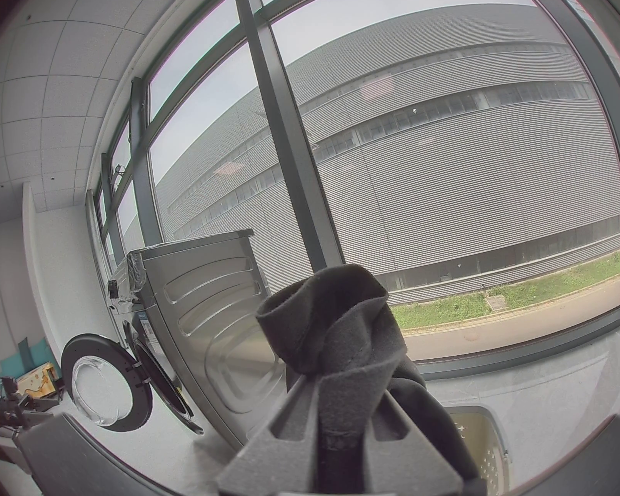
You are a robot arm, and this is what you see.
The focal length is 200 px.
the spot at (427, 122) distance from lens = 57.8 centimeters
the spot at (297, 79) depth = 76.2 centimeters
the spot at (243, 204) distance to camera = 102.1 centimeters
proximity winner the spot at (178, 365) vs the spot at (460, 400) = the spot at (178, 365)
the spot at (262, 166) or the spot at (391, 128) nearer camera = the spot at (391, 128)
